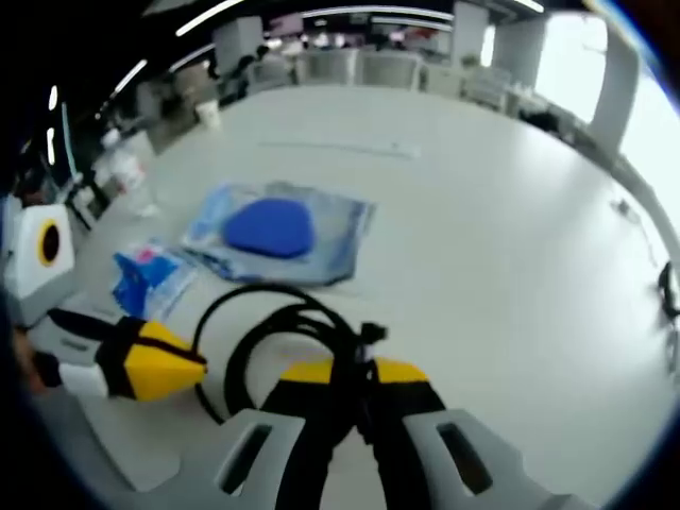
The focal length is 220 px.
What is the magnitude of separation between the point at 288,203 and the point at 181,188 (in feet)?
0.85

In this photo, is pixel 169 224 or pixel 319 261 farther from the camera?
pixel 169 224

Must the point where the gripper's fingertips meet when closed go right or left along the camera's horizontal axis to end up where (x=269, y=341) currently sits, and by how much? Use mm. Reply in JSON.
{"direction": "left", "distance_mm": 75}

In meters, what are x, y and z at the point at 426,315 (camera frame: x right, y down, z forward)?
(0.064, 0.046, 0.175)

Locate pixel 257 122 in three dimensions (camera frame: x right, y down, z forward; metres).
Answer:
(-0.236, -0.352, 0.471)

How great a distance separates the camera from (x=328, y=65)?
158.7 cm

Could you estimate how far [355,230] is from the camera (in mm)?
203

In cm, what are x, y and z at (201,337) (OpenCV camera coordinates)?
(-13.3, 7.0, 16.3)

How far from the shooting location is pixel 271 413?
56mm

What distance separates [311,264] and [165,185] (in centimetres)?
40.6

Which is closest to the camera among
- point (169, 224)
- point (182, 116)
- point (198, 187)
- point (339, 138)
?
point (169, 224)

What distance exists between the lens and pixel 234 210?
0.800ft

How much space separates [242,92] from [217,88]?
48.0 cm

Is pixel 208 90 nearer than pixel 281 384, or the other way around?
pixel 281 384

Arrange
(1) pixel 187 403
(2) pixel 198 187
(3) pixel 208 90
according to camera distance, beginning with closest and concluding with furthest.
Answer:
(1) pixel 187 403 < (2) pixel 198 187 < (3) pixel 208 90

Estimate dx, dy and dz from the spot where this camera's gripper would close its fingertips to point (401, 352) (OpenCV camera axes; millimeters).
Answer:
(28, 15, 31)

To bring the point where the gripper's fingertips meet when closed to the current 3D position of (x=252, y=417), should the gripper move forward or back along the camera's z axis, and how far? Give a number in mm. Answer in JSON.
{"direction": "back", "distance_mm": 75}

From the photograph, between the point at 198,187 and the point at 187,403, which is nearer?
the point at 187,403

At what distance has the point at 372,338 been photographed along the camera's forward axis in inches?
4.54

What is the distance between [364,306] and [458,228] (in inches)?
5.49

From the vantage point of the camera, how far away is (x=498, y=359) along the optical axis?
0.15 m

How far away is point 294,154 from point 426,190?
218 mm

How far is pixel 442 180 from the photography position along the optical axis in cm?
28.5

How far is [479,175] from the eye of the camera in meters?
0.30

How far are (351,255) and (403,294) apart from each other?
2.19 inches

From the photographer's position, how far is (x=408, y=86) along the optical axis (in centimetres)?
121.4

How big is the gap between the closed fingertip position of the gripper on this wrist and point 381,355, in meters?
0.04
